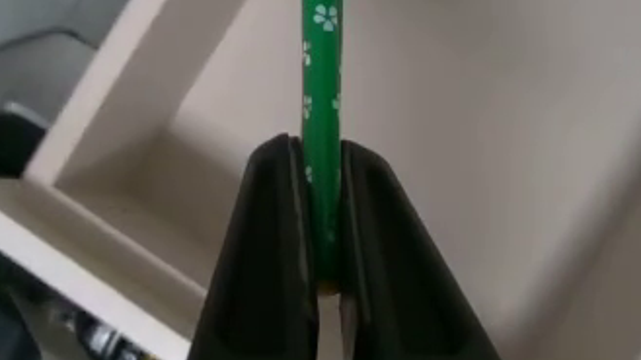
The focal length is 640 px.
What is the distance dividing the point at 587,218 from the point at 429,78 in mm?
147

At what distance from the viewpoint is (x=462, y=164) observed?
18.27 inches

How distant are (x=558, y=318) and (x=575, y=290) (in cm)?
2.2

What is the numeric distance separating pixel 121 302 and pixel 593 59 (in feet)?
1.168

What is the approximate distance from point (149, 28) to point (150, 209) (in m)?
0.169

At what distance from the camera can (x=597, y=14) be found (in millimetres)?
459

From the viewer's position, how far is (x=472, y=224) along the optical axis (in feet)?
1.534

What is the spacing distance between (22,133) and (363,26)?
378mm

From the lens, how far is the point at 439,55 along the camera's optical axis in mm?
462

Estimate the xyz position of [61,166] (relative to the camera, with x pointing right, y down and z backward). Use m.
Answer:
(-0.144, -0.008, -0.342)

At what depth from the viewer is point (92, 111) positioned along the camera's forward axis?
0.339m

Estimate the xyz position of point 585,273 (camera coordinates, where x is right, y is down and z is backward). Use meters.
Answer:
(0.177, 0.063, -0.443)

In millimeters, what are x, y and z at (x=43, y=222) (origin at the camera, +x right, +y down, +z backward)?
(-142, 22, -317)

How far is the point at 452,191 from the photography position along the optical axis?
0.466 meters

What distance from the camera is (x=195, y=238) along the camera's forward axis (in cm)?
46.6

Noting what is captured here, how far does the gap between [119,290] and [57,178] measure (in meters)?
0.084

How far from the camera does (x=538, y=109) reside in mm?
460

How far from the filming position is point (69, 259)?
300 mm
